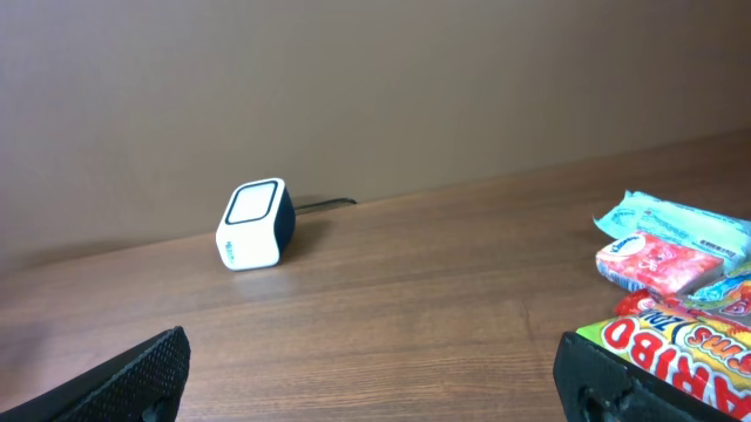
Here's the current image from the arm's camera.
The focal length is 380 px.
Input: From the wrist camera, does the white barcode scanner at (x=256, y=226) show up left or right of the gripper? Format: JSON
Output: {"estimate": "left"}
